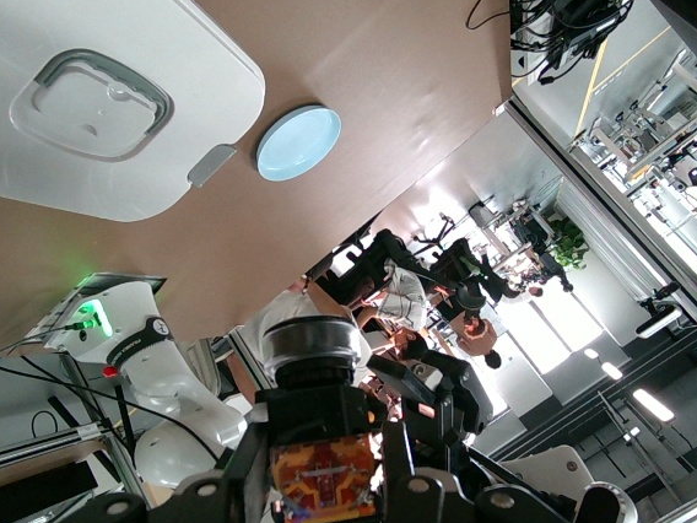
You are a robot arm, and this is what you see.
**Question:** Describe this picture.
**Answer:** An upside-down view from a robot's camera shows a brown tabletop with a white container and a pale blue round dish, a white robot arm with a green light, and several people in a bright room behind.

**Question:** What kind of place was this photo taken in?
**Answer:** It looks like an indoor lab or workshop.

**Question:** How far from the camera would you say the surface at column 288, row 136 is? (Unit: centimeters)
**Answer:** approx. 88.4 centimeters

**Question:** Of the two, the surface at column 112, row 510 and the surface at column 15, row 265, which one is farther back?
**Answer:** the surface at column 15, row 265

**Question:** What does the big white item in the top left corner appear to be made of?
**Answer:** It looks like it is made of smooth plastic.

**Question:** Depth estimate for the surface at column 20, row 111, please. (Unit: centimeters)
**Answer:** approx. 37.1 centimeters

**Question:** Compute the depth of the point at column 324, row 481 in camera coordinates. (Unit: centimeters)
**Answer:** approx. 14.2 centimeters

